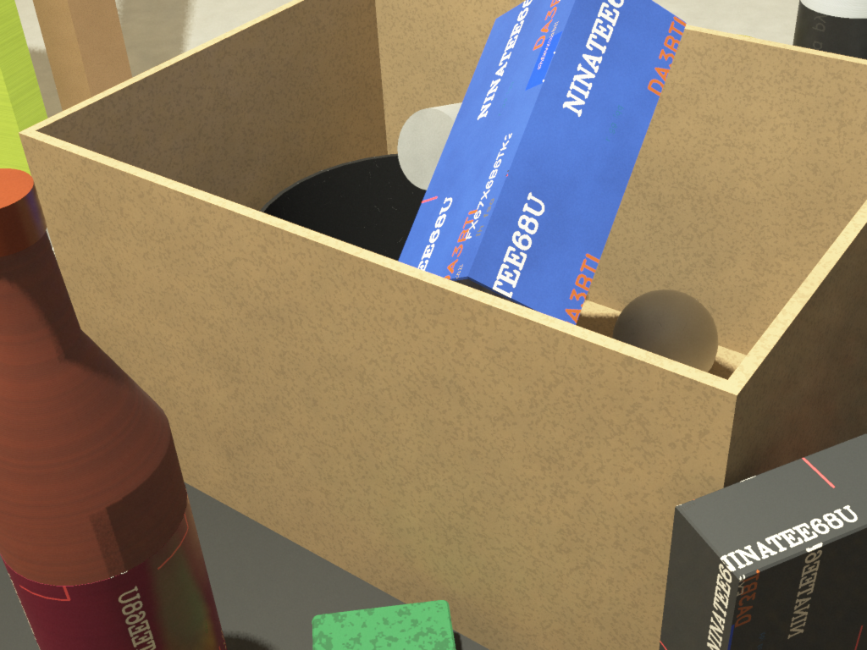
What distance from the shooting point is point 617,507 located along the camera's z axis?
45.4 centimetres

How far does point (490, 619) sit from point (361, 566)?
8.5cm

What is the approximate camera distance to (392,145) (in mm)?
845

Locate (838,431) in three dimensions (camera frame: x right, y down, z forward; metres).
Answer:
(0.213, 0.056, 0.582)

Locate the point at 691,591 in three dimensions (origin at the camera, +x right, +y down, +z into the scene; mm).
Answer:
(95, 98, 407)

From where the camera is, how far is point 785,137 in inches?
25.56

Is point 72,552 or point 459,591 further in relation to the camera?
point 459,591

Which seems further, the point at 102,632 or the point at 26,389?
the point at 102,632

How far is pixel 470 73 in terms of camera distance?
764 millimetres

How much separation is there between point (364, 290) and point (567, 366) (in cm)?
10.1

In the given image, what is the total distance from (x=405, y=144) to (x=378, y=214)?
4.88 inches

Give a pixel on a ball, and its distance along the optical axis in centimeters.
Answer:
(670, 327), 67.9 centimeters

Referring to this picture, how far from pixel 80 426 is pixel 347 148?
1.470 ft

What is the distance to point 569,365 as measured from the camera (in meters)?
0.428

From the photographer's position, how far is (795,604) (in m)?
0.397

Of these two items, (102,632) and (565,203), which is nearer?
(102,632)

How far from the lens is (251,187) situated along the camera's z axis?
0.738m

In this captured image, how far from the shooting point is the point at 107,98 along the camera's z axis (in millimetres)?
616
